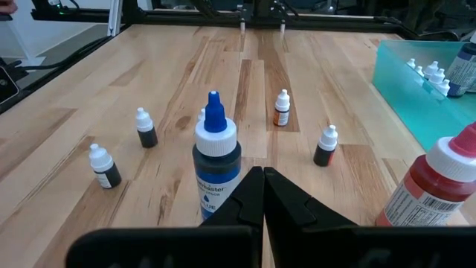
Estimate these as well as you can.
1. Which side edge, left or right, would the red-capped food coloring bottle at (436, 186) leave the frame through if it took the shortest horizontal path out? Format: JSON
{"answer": "right"}
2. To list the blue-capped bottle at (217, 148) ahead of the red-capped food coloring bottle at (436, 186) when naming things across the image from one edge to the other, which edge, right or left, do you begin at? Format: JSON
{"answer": "left"}
